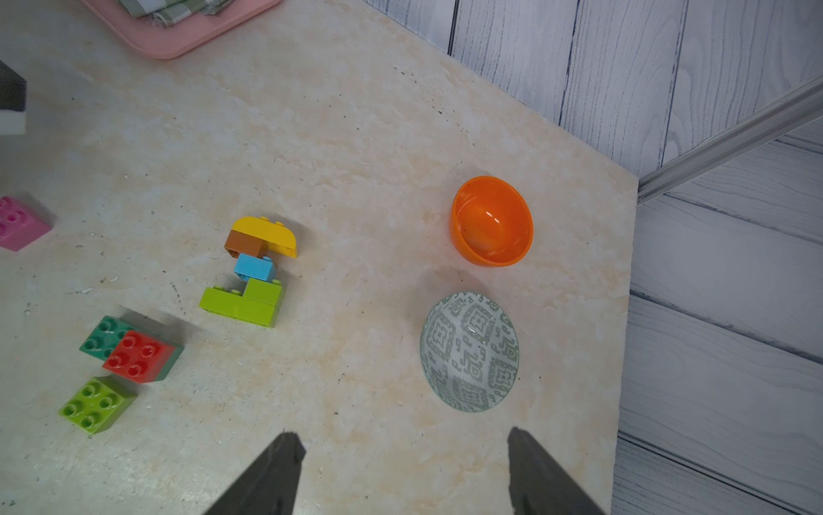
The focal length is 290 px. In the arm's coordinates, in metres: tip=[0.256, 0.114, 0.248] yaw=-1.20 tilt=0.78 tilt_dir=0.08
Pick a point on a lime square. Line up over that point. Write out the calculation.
Lime square: pixel (95, 404)
Where the gripper would land: (348, 385)
Error right in the picture ~ -0.209 m
Error up in the picture ~ -0.011 m
Picture right, in the arm's axes = (cos(yaw), sin(yaw)) = (cos(-1.20), sin(-1.20)) = (0.362, -0.932)
Picture up, in the arm's axes = (-sin(yaw), cos(yaw)) = (0.932, 0.362)
Move = error right * picture right + error up * picture up = -0.209 * (0.362, -0.932) + (-0.011) * (0.932, 0.362) = (-0.086, 0.191) m
New position = tip + move = (0.256, 0.114) + (-0.086, 0.191) = (0.170, 0.305) m
Length of the move = sqrt((-0.086)**2 + 0.191**2) = 0.209 m
Lined up to begin with (within 0.02 m)? 0.209 >= 0.02, so no
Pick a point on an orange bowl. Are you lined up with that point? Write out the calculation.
Orange bowl: pixel (493, 220)
Where the gripper would land: (348, 385)
Error right in the picture ~ 0.175 m
Error up in the picture ~ 0.193 m
Picture right, in the arm's axes = (cos(yaw), sin(yaw)) = (cos(-1.20), sin(-1.20)) = (0.362, -0.932)
Picture up, in the arm's axes = (-sin(yaw), cos(yaw)) = (0.932, 0.362)
Move = error right * picture right + error up * picture up = 0.175 * (0.362, -0.932) + 0.193 * (0.932, 0.362) = (0.243, -0.093) m
New position = tip + move = (0.256, 0.114) + (0.243, -0.093) = (0.499, 0.021) m
Length of the move = sqrt(0.243**2 + (-0.093)**2) = 0.260 m
Lined up (within 0.02 m)? 0.260 >= 0.02, so no
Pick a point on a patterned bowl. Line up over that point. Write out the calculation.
Patterned bowl: pixel (470, 352)
Where the gripper would land: (348, 385)
Error right in the picture ~ 0.140 m
Error up in the picture ~ 0.035 m
Picture right, in the arm's axes = (cos(yaw), sin(yaw)) = (cos(-1.20), sin(-1.20)) = (0.362, -0.932)
Picture up, in the arm's axes = (-sin(yaw), cos(yaw)) = (0.932, 0.362)
Move = error right * picture right + error up * picture up = 0.140 * (0.362, -0.932) + 0.035 * (0.932, 0.362) = (0.083, -0.118) m
New position = tip + move = (0.256, 0.114) + (0.083, -0.118) = (0.339, -0.004) m
Length of the move = sqrt(0.083**2 + (-0.118)**2) = 0.144 m
Lined up to begin with (within 0.02 m)? 0.144 >= 0.02, so no
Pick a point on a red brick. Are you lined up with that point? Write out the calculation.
Red brick: pixel (140, 355)
Where the gripper would land: (348, 385)
Error right in the picture ~ -0.178 m
Error up in the picture ~ 0.026 m
Picture right, in the arm's axes = (cos(yaw), sin(yaw)) = (cos(-1.20), sin(-1.20)) = (0.362, -0.932)
Picture up, in the arm's axes = (-sin(yaw), cos(yaw)) = (0.932, 0.362)
Move = error right * picture right + error up * picture up = -0.178 * (0.362, -0.932) + 0.026 * (0.932, 0.362) = (-0.040, 0.175) m
New position = tip + move = (0.256, 0.114) + (-0.040, 0.175) = (0.216, 0.289) m
Length of the move = sqrt((-0.040)**2 + 0.175**2) = 0.180 m
Lined up (within 0.02 m)? 0.180 >= 0.02, so no
